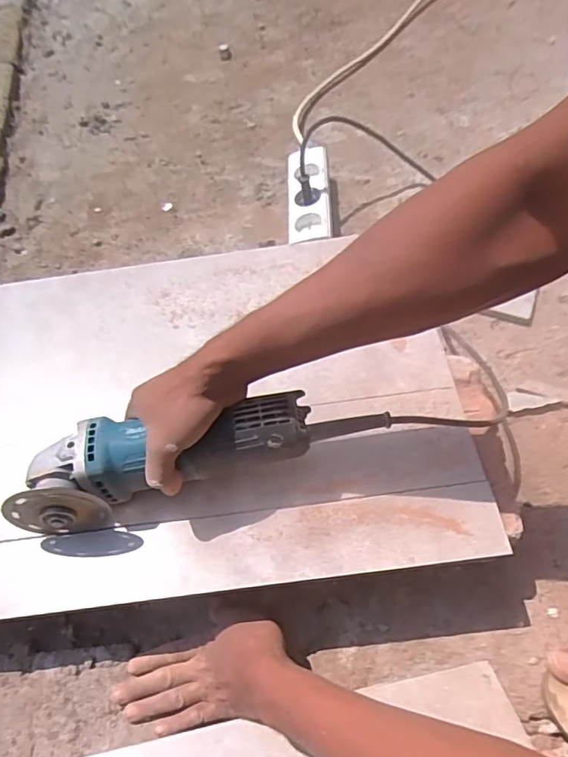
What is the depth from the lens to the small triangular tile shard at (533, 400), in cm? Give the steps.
Edges: (508, 401), (560, 401)
Physical size across the view ≈ 6.1 cm
Apparent size = 560 - 508 = 52 px
Focal length ≈ 530 px
Depth = focal length * physical size / apparent size = 530 * 6.1 / 52 = 62.2 cm
